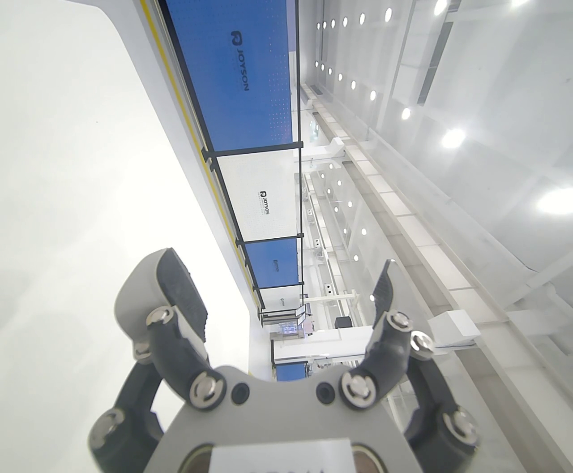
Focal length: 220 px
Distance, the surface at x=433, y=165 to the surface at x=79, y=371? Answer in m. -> I get 4.8 meters.
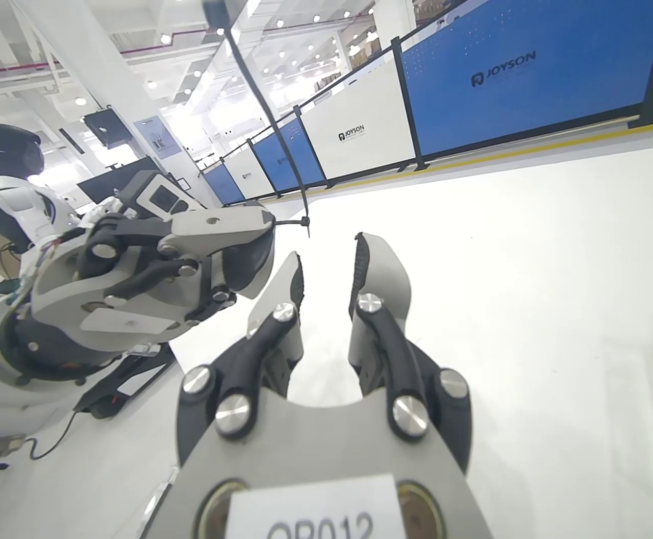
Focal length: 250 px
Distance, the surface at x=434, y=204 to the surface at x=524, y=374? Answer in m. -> I get 0.3 meters.
